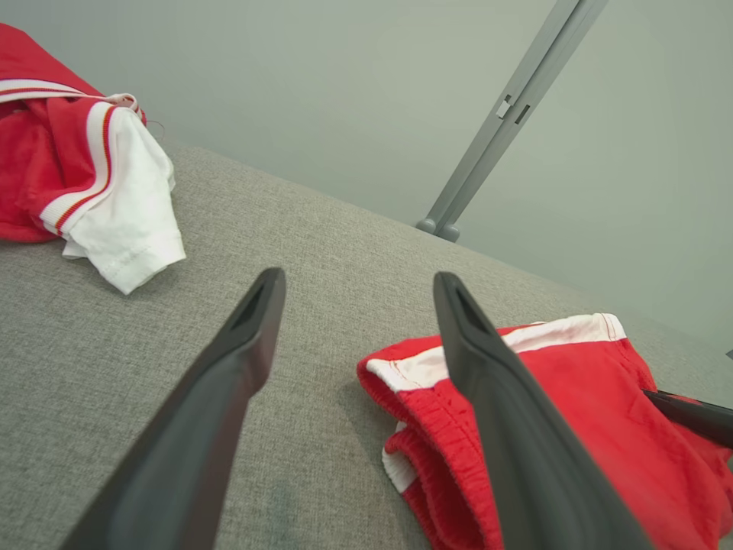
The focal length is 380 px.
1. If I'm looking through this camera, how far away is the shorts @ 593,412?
It's 0.26m away.
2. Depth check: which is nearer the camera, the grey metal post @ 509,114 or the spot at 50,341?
The closer one is the spot at 50,341.
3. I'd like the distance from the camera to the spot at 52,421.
It's 0.13m away.
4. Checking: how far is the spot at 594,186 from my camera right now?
0.71m.
